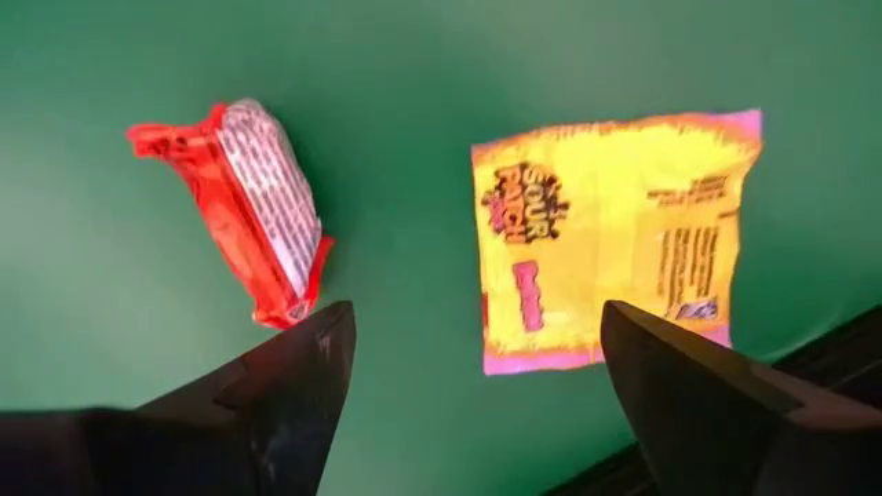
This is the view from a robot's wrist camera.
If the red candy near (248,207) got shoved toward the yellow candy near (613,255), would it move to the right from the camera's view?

yes

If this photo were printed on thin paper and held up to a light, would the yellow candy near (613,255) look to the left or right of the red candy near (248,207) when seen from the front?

right

